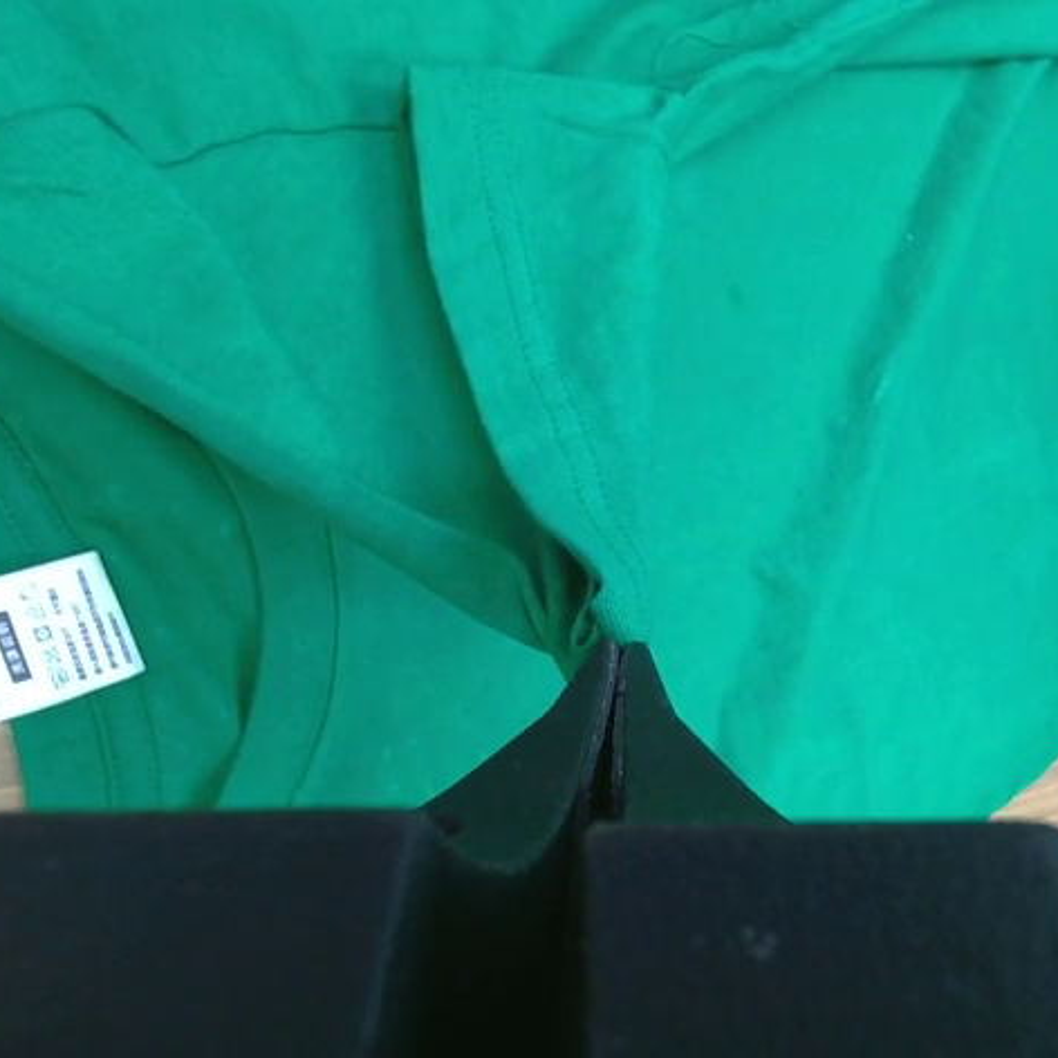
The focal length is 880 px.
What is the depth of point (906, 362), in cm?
34.4
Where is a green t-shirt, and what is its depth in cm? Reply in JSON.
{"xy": [438, 346], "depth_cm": 23.1}
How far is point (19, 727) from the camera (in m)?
0.195
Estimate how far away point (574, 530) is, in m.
0.205
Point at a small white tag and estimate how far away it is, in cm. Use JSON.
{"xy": [45, 633], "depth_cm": 19.0}
